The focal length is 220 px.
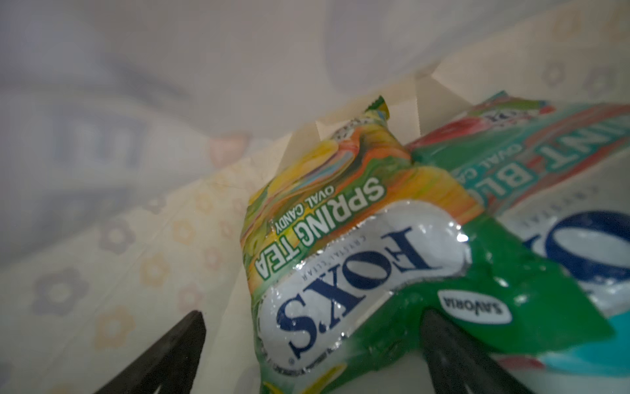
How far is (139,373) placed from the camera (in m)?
0.06

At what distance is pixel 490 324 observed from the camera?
0.08 meters

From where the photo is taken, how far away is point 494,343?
75mm

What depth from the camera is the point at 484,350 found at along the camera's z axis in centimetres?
7.7

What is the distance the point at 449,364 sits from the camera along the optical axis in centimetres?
7.8

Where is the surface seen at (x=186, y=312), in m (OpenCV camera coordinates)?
(-0.088, 0.076, 0.152)

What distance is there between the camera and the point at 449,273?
85 mm

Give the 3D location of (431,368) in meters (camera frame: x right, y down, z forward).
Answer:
(0.047, 0.065, 0.088)

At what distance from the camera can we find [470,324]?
0.262 ft

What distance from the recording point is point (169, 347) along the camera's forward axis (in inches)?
2.89

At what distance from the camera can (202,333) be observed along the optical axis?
9.5cm
